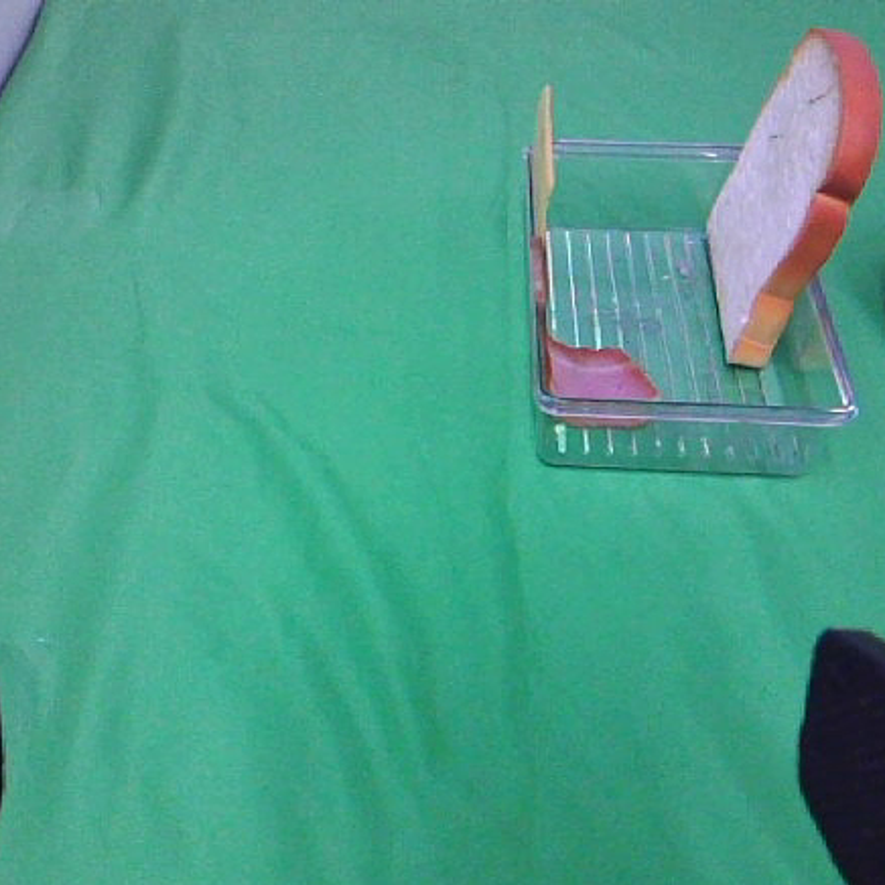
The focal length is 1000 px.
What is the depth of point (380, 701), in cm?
38.3
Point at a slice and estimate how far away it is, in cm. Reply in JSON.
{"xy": [780, 212], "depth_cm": 46.0}
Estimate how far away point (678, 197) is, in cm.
58.8
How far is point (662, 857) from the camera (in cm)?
34.9
